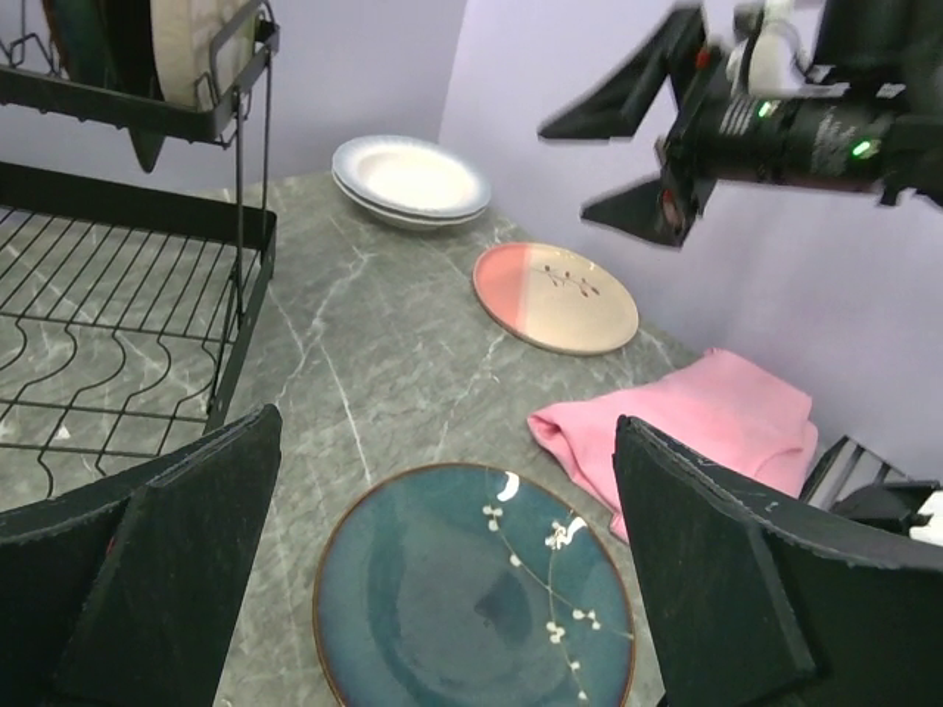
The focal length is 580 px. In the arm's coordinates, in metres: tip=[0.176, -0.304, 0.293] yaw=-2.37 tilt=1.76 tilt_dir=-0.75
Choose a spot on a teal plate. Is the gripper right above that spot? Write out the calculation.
Teal plate: pixel (466, 589)
Going straight down, the gripper lands: below the picture
Offset right in the picture ≈ 0.073 m
Offset up in the picture ≈ 0.104 m
Picture right, in the arm's axes = (cos(yaw), sin(yaw)) = (cos(-2.37), sin(-2.37)) = (-0.717, -0.697)
Picture up, in the arm's axes = (-sin(yaw), cos(yaw)) = (0.697, -0.717)
Move = offset right × picture right + offset up × picture up = 0.073 × (-0.717, -0.697) + 0.104 × (0.697, -0.717) = (0.020, -0.125) m
New position = tip + move = (0.176, -0.304) + (0.020, -0.125) = (0.196, -0.429) m
Length of the move = √(0.020² + (-0.125)²) = 0.127 m
Lined up (within 0.02 m)? 0.127 ≥ 0.02, so no
